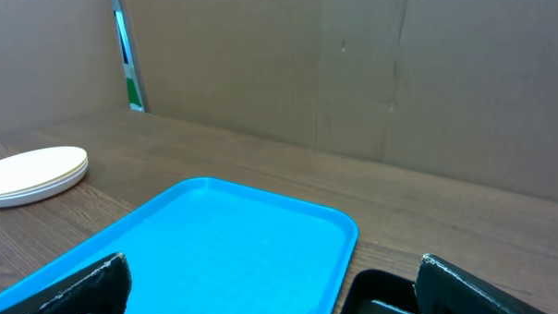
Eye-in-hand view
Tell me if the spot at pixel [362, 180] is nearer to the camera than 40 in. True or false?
True.

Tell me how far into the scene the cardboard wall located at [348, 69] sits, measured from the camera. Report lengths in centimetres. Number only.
59.8

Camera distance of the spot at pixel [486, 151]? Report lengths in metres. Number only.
0.528

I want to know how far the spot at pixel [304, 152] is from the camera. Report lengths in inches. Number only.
26.8

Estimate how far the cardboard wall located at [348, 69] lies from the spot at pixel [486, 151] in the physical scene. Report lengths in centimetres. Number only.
28.7

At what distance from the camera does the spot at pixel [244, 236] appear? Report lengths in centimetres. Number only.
40.0

